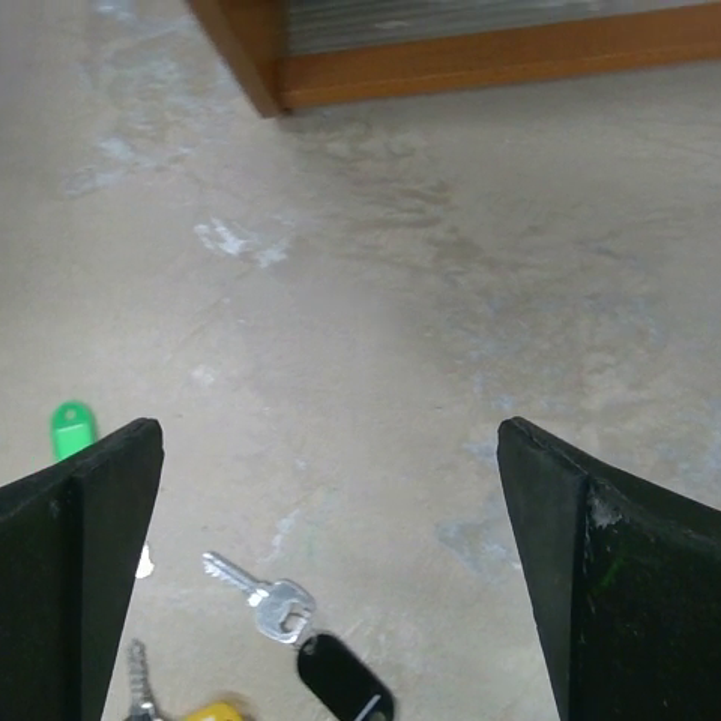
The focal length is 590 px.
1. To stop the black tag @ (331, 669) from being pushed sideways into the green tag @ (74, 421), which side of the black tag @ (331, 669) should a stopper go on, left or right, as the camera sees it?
left
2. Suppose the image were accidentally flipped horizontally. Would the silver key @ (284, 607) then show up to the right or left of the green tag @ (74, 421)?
left
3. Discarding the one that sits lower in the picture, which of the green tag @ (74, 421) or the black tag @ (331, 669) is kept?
the green tag
